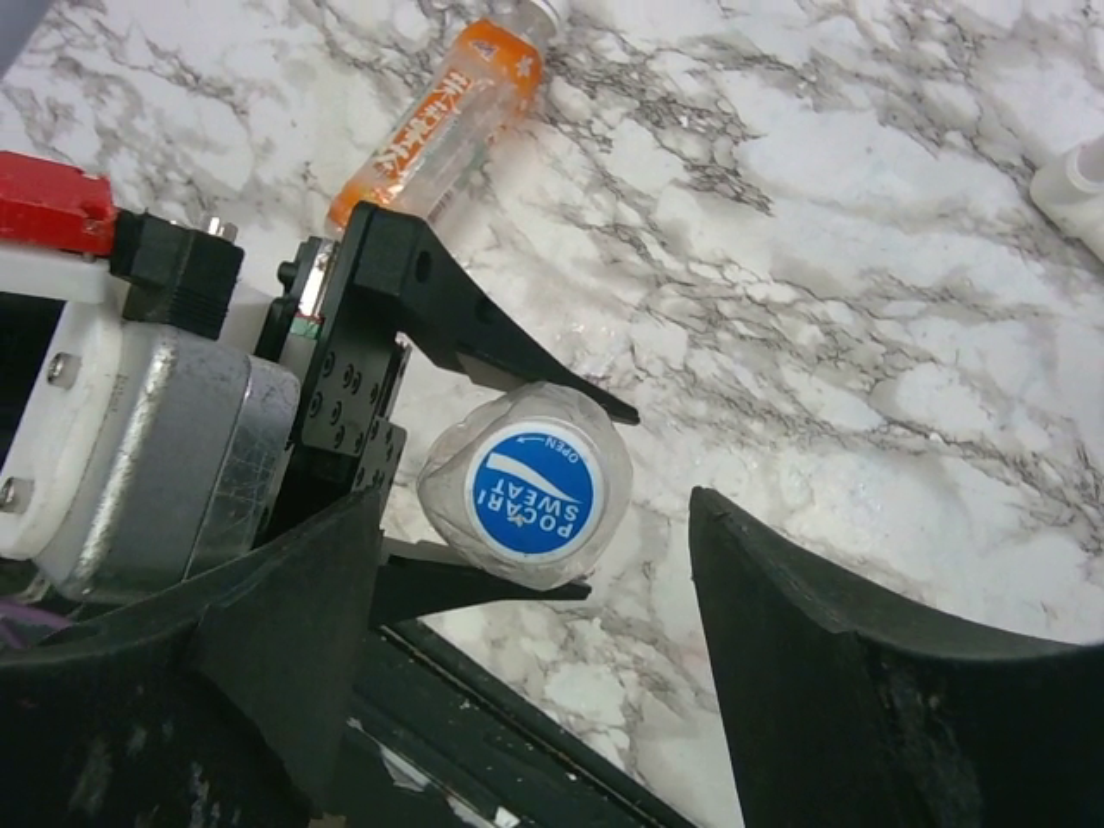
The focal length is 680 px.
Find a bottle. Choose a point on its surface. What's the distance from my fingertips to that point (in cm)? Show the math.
Where the fingertips would meet: at (530, 507), depth ≈ 14.9 cm
Bottle: at (485, 85), depth ≈ 43.3 cm
Forward = object depth − fingertip depth = 43.3 − 14.9 = 28.4 cm
Right of the fingertips ≈ -4.0 cm
Down from the fingertips ≈ -23.4 cm
Total distance = √(forward² + right² + down²) = √(28.4² + (-4.0)² + (-23.4)²) = 37.0 cm
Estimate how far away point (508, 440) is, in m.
0.138
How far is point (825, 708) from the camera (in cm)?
7.2
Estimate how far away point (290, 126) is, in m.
0.505
